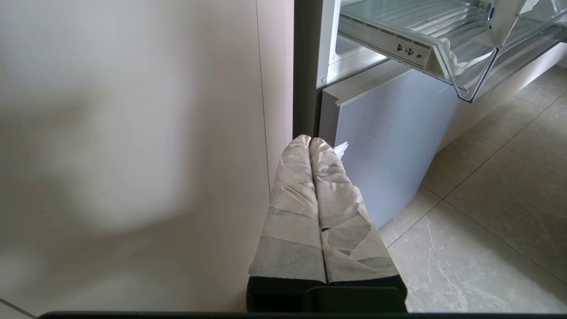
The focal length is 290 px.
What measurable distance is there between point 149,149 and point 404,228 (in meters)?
1.125

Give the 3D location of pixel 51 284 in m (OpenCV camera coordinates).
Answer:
(-0.344, 0.182, 0.428)

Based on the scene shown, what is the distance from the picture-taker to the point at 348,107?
1.706 ft

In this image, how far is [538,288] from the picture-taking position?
3.459ft

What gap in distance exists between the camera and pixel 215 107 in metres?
0.441

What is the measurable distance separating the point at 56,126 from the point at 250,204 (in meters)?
0.400

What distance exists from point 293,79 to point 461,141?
1457 millimetres

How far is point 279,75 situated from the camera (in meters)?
0.490

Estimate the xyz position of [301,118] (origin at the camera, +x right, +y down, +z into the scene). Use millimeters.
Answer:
(38, -92, 601)

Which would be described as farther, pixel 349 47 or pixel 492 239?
pixel 492 239

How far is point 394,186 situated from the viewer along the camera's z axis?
0.970 m

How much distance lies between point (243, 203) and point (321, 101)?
0.887 ft

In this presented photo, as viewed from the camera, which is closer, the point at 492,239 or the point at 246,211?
the point at 246,211

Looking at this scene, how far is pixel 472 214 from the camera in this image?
127.7cm

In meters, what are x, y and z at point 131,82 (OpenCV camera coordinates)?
(-0.179, -0.094, 0.341)

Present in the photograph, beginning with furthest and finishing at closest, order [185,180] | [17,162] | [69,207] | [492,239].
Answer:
1. [492,239]
2. [185,180]
3. [69,207]
4. [17,162]

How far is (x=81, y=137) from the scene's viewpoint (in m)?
0.340

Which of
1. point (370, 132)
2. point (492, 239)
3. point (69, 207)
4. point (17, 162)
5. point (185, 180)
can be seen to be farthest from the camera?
point (492, 239)

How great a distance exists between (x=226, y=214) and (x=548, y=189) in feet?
5.212

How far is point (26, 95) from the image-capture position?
28.5cm

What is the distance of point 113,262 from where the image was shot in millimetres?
483

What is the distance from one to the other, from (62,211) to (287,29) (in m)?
0.404

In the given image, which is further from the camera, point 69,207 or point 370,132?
point 370,132
